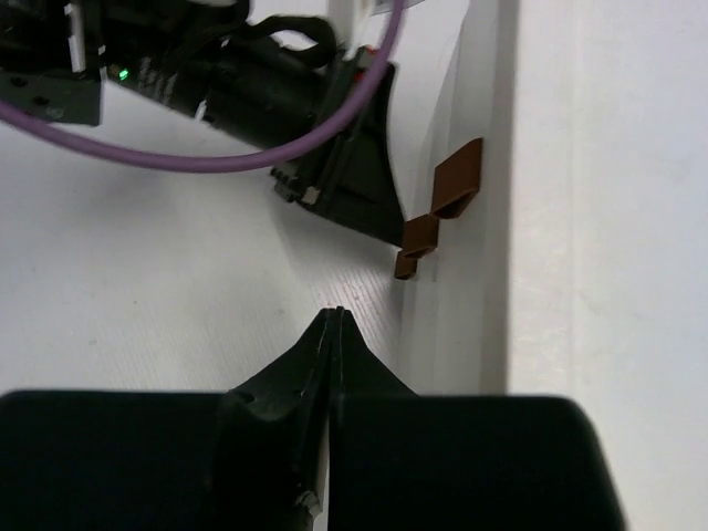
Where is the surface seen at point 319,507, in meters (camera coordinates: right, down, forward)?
(-0.007, 0.046, 0.084)

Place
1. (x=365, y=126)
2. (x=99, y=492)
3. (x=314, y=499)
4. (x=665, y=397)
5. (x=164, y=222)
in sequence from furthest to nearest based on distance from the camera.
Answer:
(x=164, y=222), (x=365, y=126), (x=665, y=397), (x=314, y=499), (x=99, y=492)

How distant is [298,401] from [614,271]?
9.0cm

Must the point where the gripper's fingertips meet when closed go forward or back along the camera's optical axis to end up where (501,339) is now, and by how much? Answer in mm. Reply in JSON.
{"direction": "back", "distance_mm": 43}

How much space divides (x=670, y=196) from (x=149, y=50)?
0.722ft

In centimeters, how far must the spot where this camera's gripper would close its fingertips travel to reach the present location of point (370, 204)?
14.4

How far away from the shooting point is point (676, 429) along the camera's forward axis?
10.7cm

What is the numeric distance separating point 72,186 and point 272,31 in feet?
0.83

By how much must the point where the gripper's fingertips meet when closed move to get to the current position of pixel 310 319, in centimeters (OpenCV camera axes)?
(-2.9, 2.1, 20.2)

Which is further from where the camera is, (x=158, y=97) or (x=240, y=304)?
(x=240, y=304)

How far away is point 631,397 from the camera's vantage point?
0.353 feet

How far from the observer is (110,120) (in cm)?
38.4

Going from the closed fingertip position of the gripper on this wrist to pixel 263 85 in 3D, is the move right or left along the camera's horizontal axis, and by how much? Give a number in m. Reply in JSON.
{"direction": "left", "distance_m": 0.042}

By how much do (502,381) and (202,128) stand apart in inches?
14.27

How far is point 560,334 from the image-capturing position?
105 mm

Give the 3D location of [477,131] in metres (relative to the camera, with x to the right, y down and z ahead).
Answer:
(0.045, -0.052, 0.158)

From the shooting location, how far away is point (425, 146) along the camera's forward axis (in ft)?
1.17

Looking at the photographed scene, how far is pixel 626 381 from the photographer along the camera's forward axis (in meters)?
0.11

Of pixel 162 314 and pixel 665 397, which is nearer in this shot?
pixel 665 397

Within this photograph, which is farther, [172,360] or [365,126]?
[172,360]

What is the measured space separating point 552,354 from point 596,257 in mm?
30

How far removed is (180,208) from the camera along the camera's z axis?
1.209 feet

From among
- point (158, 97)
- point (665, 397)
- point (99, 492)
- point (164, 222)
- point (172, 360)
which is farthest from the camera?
point (164, 222)

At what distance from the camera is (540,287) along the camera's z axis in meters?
0.11

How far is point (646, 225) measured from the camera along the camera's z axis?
4.58 inches

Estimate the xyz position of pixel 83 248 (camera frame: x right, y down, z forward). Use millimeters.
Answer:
(-228, -20, 361)
